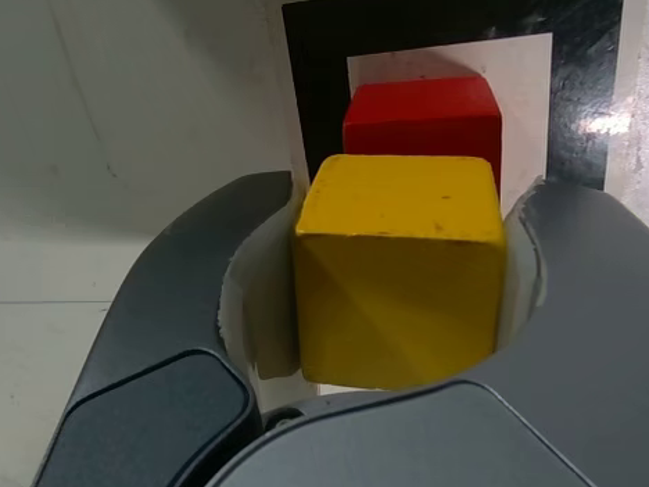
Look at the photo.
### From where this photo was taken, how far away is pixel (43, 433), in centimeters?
29.4 centimeters

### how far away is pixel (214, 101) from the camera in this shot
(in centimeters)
18.4 centimeters

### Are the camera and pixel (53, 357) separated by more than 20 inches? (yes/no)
no

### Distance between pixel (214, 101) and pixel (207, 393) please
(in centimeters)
13.5 centimeters

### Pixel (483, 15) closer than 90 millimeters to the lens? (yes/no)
no

